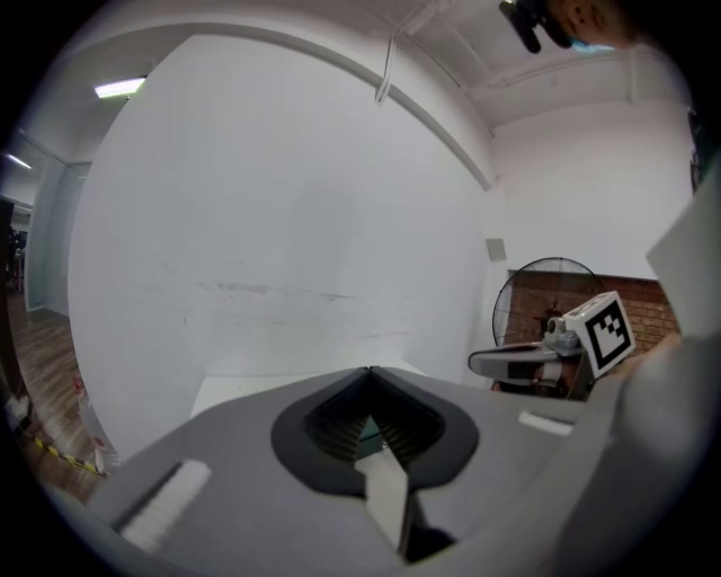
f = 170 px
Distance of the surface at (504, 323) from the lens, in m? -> From where the picture was taken, the surface at (504, 323) is about 1.26 m away.
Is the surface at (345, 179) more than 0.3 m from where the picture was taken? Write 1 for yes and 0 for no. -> 1
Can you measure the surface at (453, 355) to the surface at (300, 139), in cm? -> The segment joining the surface at (453, 355) and the surface at (300, 139) has a length of 142 cm.
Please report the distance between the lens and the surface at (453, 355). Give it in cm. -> The surface at (453, 355) has a depth from the camera of 105 cm.
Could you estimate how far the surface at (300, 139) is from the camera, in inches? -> Measured from the camera, the surface at (300, 139) is 18 in away.
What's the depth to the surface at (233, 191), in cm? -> Measured from the camera, the surface at (233, 191) is 38 cm away.
